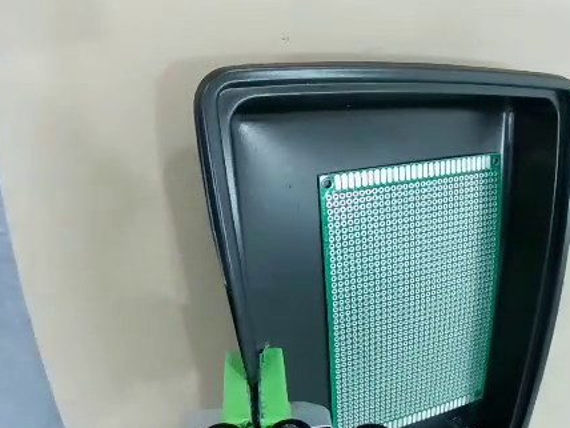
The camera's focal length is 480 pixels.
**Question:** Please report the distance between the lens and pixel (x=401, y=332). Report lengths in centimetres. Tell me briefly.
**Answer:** The range from the camera to pixel (x=401, y=332) is 18.5 cm.

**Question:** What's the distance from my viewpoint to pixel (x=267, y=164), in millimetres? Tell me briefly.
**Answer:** Along the camera's viewing axis, pixel (x=267, y=164) is 153 mm out.

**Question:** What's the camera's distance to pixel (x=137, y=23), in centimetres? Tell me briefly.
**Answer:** The estimated depth of pixel (x=137, y=23) from the camera is 13.5 cm.

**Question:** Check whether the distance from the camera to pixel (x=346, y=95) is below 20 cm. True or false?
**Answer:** True

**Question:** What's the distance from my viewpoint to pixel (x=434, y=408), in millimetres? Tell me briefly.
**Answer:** The depth of pixel (x=434, y=408) is 201 mm.

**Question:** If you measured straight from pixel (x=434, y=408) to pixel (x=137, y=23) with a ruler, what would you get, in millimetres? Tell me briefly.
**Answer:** From pixel (x=434, y=408) to pixel (x=137, y=23) it is 197 mm.

